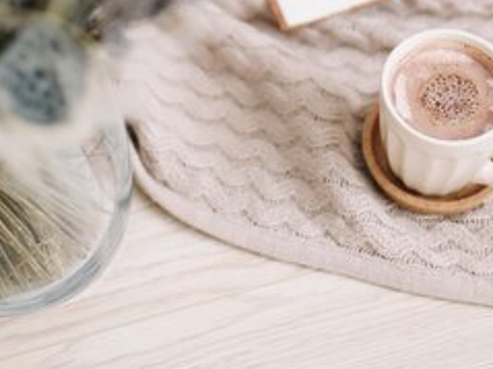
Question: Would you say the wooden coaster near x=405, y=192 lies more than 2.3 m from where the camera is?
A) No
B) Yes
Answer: A)

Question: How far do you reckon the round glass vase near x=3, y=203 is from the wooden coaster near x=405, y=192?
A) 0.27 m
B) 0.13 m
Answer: A)

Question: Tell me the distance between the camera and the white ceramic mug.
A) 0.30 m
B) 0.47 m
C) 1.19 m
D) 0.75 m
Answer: C)

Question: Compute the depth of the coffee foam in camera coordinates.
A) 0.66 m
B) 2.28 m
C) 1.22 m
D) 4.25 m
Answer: C)

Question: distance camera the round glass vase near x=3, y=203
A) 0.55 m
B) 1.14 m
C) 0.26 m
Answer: B)

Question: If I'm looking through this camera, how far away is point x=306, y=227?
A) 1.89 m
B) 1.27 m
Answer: B)

